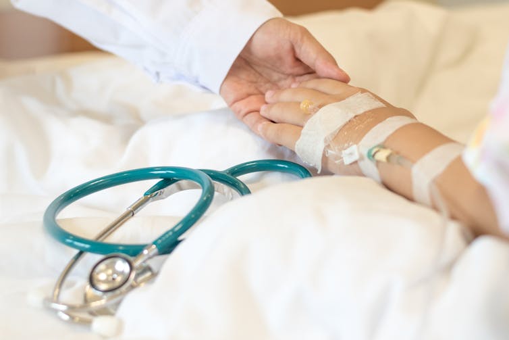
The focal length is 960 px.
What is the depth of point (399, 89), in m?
1.059
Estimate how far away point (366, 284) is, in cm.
60.5
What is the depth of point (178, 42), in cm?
91.8
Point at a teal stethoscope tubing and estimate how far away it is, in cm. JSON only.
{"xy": [167, 180], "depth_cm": 77.8}
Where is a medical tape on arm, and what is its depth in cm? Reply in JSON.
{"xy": [331, 126], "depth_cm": 78.1}
